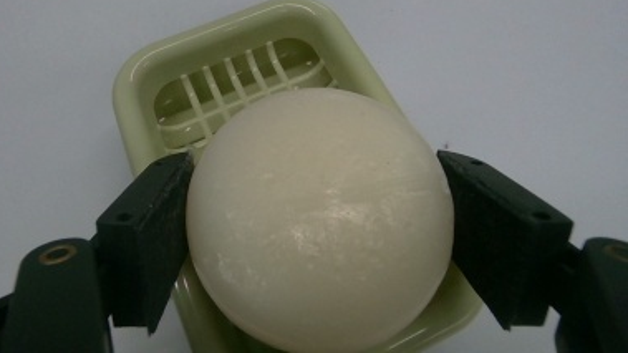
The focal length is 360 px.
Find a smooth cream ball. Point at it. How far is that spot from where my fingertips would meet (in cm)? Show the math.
Where the fingertips would meet: pixel (307, 178), depth ≈ 11.4 cm
Smooth cream ball: pixel (318, 207), depth ≈ 7.2 cm
Ahead = object depth - fingertip depth = 7.2 - 11.4 = -4.2 cm
Right of the fingertips ≈ -0.1 cm
Down from the fingertips ≈ 0.3 cm
Straight-line distance = √(ahead² + right² + down²) = √((-4.2)² + (-0.1)² + 0.3²) = 4.2 cm
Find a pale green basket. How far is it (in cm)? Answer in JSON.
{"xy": [280, 47], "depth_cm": 14.1}
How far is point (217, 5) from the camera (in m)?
0.173
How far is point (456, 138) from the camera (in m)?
0.146
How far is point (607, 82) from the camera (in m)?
0.154
